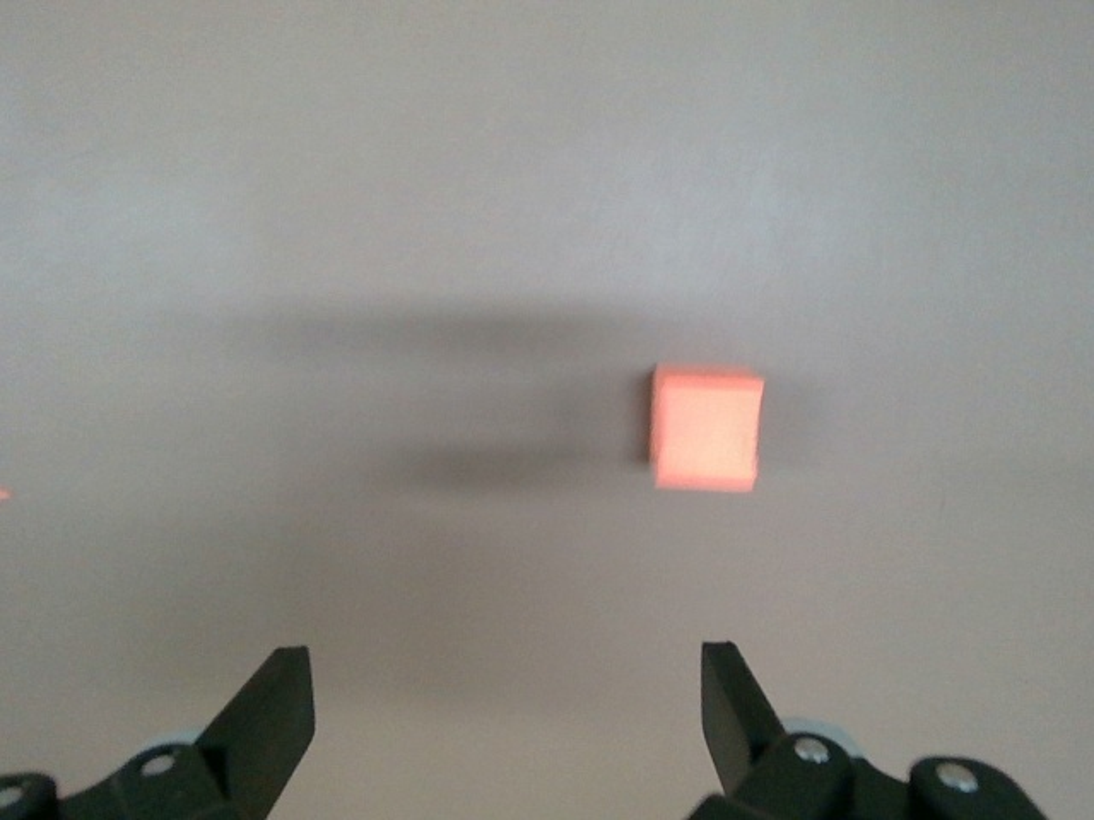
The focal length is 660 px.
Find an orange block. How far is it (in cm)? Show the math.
Location: (705, 436)
Endpoints: (702, 489), (709, 368)
Size in the image = sqrt((709 - 702)**2 + (489 - 368)**2) = 121 px
Physical size ~ 8.1 cm
Distance = focal length * physical size / size in the image = 660 * 8.1 / 121 = 44.2 cm
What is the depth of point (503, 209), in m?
0.436
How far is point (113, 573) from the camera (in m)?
0.516
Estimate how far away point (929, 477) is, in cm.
44.9
